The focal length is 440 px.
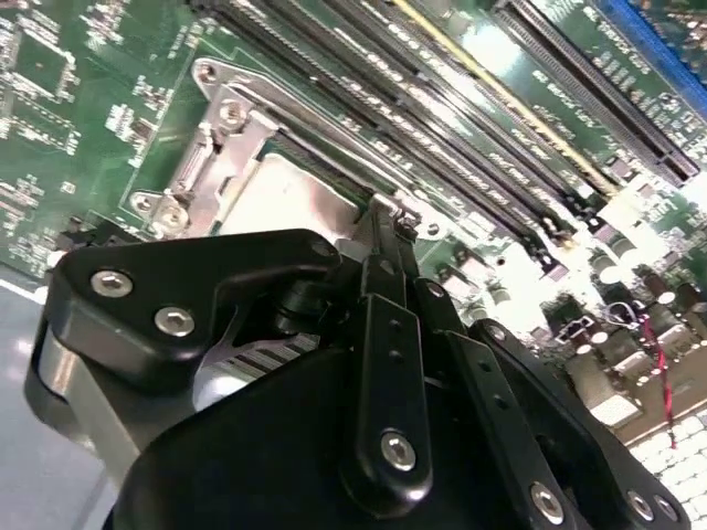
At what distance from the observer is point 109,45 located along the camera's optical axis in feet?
0.44

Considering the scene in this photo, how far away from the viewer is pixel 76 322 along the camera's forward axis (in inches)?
2.64

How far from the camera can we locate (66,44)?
0.442ft

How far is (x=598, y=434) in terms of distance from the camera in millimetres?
92

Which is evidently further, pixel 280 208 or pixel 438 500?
pixel 280 208

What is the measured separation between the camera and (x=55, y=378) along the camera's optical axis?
0.07 m

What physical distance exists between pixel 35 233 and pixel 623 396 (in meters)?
0.24

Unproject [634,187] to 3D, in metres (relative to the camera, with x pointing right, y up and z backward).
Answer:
(0.101, 0.027, -0.154)

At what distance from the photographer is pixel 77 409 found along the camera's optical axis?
0.07 metres

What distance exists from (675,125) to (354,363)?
0.456ft

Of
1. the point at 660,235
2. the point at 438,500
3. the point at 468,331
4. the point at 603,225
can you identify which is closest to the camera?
the point at 438,500

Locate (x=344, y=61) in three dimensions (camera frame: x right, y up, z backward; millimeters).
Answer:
(-2, 62, -133)

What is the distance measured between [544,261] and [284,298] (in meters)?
0.10

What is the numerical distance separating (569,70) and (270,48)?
8.9 cm

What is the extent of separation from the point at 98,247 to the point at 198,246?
0.02 m

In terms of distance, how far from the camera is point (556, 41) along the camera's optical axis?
0.403ft

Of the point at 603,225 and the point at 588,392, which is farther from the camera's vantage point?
the point at 588,392

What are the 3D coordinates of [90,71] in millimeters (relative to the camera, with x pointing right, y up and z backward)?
(-84, 62, -139)

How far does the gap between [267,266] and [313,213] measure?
0.06 meters

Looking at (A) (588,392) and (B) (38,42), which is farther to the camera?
(A) (588,392)

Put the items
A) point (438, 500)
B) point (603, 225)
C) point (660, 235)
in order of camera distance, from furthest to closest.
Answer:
point (660, 235) → point (603, 225) → point (438, 500)

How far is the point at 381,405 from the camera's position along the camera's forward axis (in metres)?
0.07

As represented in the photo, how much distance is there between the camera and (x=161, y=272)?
0.261ft
